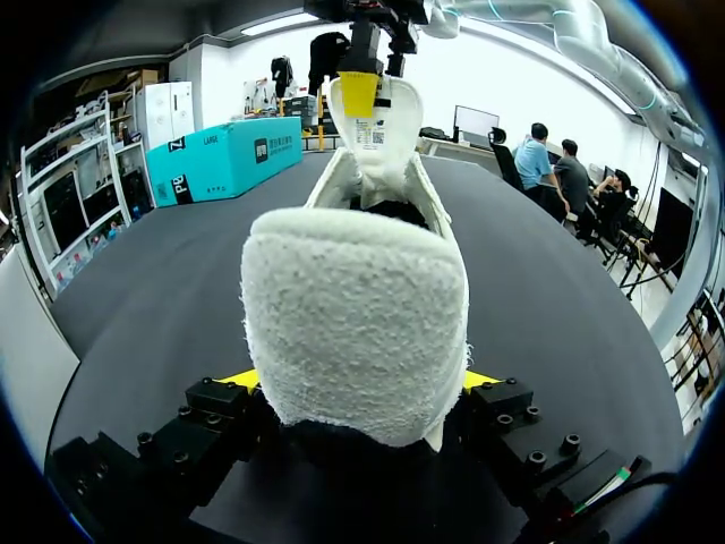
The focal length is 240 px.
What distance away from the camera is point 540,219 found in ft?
1.256

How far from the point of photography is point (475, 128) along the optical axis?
7.754 feet

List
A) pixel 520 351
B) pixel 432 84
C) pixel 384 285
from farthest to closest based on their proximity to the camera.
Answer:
1. pixel 432 84
2. pixel 520 351
3. pixel 384 285

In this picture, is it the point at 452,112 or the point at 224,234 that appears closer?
the point at 224,234

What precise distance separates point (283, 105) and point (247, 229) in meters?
2.875

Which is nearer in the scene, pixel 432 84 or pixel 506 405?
pixel 506 405

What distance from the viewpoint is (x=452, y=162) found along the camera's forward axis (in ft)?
2.634

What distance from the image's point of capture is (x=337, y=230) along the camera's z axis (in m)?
0.048

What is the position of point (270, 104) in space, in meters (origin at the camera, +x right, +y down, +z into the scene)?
(-1.295, -2.479, 2.591)

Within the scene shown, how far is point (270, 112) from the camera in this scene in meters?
2.597

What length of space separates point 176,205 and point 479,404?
631 millimetres

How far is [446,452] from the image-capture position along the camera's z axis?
3.46 inches

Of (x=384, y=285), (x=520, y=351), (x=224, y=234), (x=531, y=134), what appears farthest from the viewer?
(x=531, y=134)

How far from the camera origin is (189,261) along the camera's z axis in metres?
0.234

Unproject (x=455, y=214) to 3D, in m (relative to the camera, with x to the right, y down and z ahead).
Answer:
(0.151, -0.100, 0.349)

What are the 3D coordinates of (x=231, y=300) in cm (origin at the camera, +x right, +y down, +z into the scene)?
(-11.1, 2.0, 18.4)

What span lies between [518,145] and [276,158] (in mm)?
2582

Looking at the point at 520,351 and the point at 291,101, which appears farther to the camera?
the point at 291,101

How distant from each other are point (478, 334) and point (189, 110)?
3.894 m

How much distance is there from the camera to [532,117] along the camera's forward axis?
2.070 m

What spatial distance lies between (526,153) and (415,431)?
2.609 m

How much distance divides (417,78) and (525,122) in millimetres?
1574

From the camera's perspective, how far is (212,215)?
34.5cm
